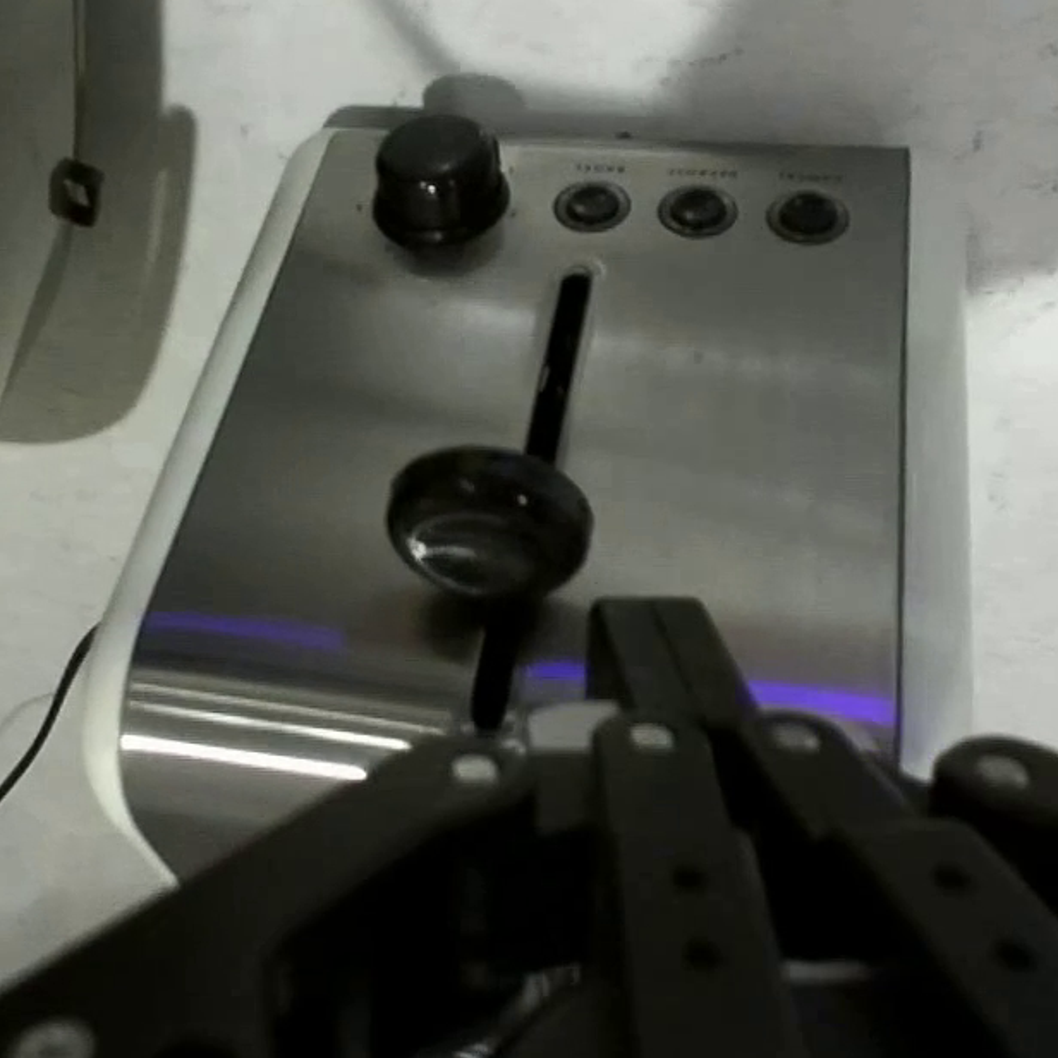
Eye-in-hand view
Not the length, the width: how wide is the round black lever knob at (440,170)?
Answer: 27 millimetres
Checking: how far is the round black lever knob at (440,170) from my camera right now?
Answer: 261 millimetres
